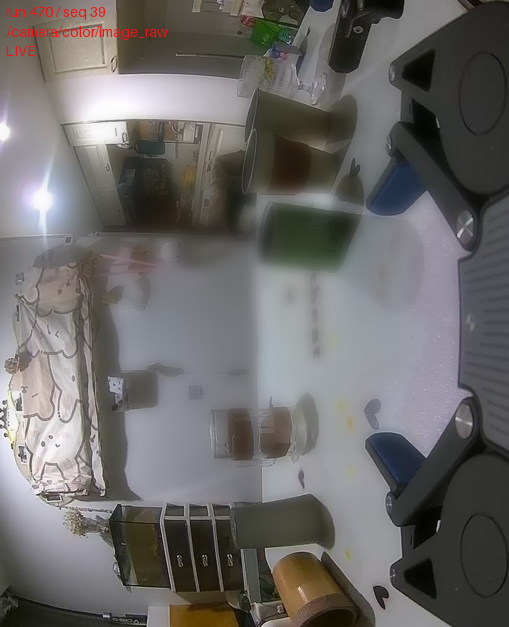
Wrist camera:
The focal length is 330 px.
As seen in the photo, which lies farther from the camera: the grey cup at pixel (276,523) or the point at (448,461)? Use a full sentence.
Comparing the grey cup at pixel (276,523) with the point at (448,461), the object at greater depth is the grey cup at pixel (276,523).
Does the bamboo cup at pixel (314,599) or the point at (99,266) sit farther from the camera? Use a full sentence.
In terms of distance to the camera, between the bamboo cup at pixel (314,599) and the point at (99,266) the larger belongs to the point at (99,266).
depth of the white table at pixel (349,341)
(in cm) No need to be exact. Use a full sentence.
The white table at pixel (349,341) appears at a camera distance of 33 cm.
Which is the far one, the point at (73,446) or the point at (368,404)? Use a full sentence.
Of the two, the point at (73,446) and the point at (368,404), the farther is the point at (73,446).
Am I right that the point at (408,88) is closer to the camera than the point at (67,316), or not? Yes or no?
yes
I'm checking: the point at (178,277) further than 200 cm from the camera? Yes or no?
no
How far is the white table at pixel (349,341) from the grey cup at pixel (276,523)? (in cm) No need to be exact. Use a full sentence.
The distance separating the white table at pixel (349,341) and the grey cup at pixel (276,523) is roughly 25 cm.
